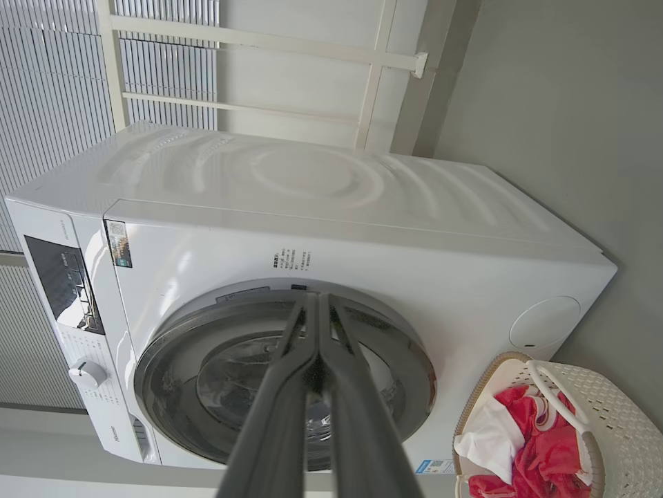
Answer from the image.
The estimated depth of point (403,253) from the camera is 45.3 cm.
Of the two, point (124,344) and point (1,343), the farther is point (1,343).
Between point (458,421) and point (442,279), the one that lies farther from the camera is point (458,421).
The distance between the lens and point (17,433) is 181.7 cm.
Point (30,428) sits 185.9 cm from the camera.
